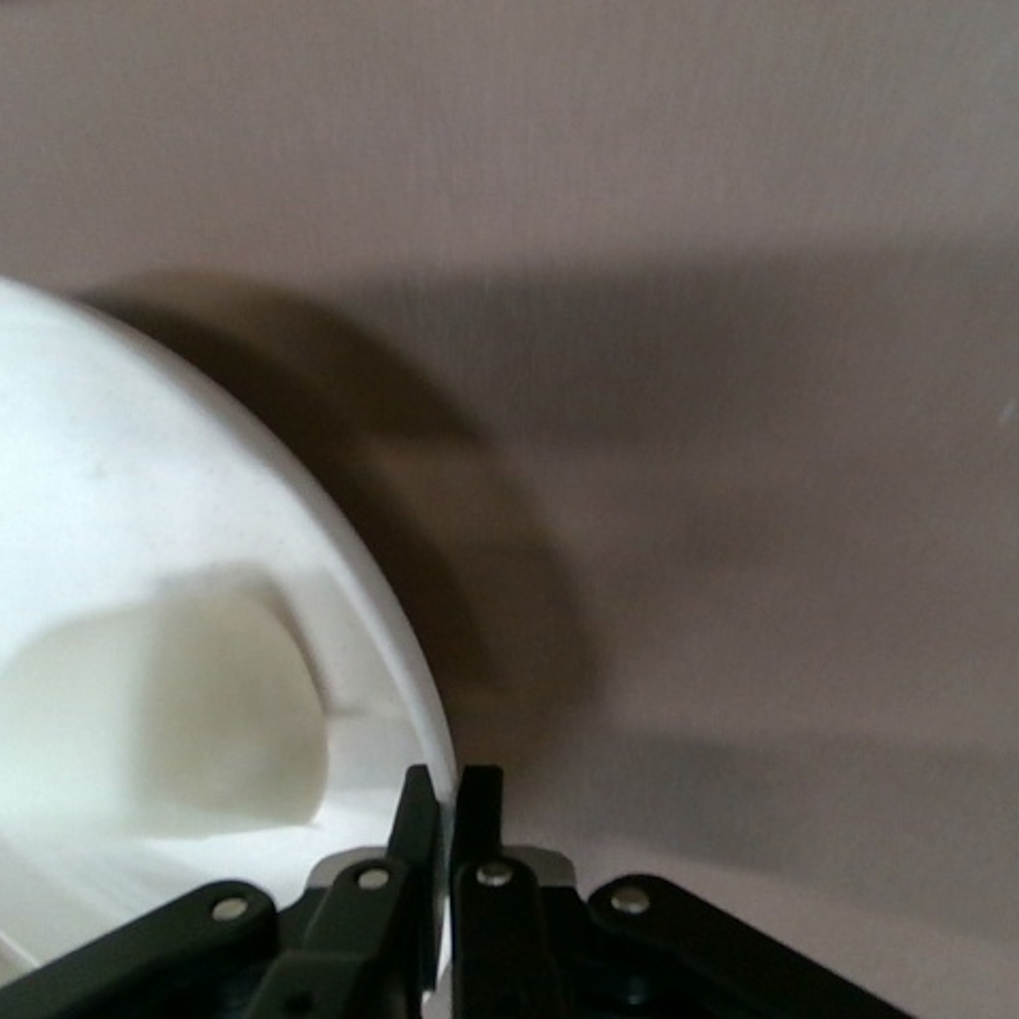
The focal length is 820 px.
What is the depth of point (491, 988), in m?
0.087
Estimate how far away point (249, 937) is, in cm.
10.5
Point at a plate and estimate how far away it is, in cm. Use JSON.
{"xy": [18, 489], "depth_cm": 19.9}
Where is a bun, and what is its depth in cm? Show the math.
Position in the image: (153, 712)
Endpoints: (136, 608), (158, 834)
Span in pixels = √((158 − 136)² + (834 − 608)²) = 227 px
Real span ≈ 5.3 cm
Depth = focal length × real span / span in pixels = 820 × 5.3 / 227 = 19.1 cm
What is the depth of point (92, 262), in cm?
18.2
